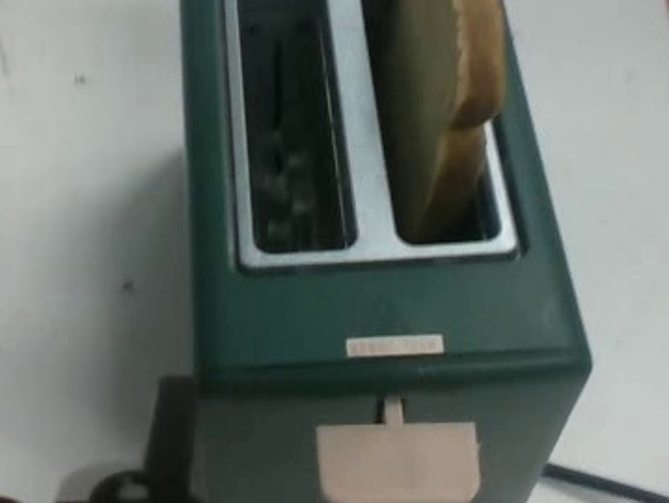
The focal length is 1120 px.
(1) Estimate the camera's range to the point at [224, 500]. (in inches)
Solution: 17.9 inches
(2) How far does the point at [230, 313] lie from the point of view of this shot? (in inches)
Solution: 14.8 inches
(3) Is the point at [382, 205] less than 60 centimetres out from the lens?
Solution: yes
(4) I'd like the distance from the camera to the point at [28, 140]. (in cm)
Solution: 59.5 centimetres
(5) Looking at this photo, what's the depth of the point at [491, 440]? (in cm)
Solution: 42.0 centimetres
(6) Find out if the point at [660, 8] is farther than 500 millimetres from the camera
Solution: yes
